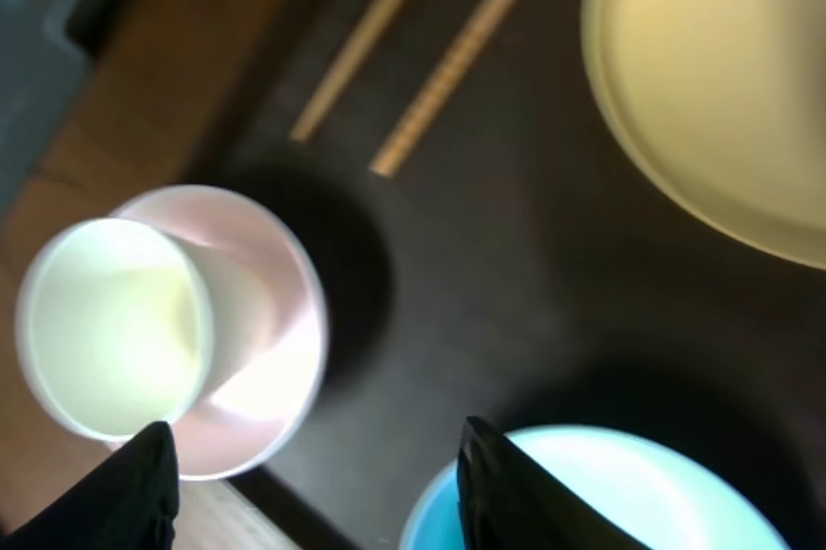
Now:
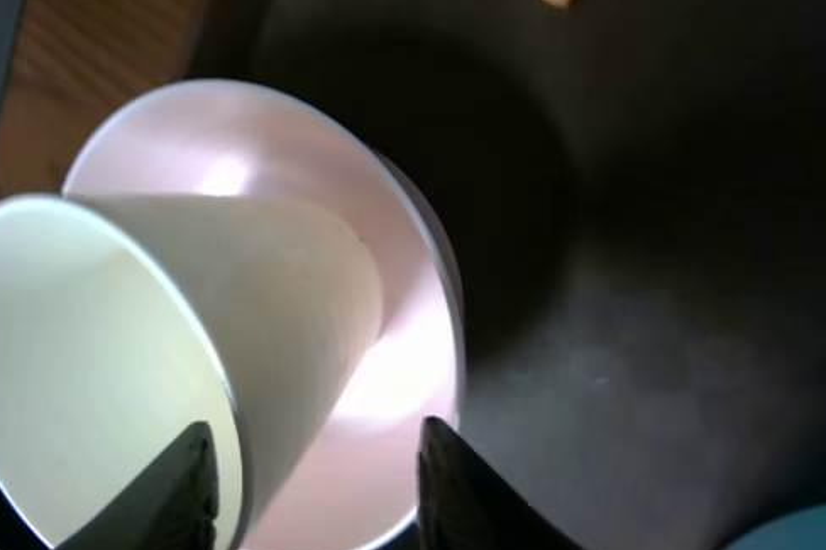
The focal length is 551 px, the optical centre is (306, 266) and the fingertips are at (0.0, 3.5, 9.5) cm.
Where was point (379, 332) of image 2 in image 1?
[267, 345]
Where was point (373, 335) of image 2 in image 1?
[262, 346]
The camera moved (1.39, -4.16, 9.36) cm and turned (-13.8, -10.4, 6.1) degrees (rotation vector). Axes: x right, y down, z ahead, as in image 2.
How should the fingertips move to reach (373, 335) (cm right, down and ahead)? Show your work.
Same point in image 1: (262, 346)
Lens distortion: small
Corrected for the turn = (262, 346) rotated by (13.8, 10.4, -6.1) degrees = (364, 211)
Disparity in y = 211 - 335 = -124 px
Pixels from centre = 211 - 266 = -55 px
Depth = (focal length × move down - pixels from centre × move ahead) / disparity = (551 × (-4.16) - (-55) × 9.36) / (-124) = (-2292.16 - (-514.8)) / (-124) = -1777.36 / (-124) = 14.3 cm
Right of the camera = (x - centre x) × depth / focal length = (373 - 306) × 14.3 / 551 = 1.7 cm
Down from the camera = (y - centre y) × depth / focal length = (335 - 266) × 14.3 / 551 = 1.8 cm
From the fingertips = (right, down, depth) - fingertips = (1.7, 1.8, 14.3) - (0.0, 3.5, 9.5) = (1.7, -1.7, 4.8) cm
Is that point where the fingertips would close? no
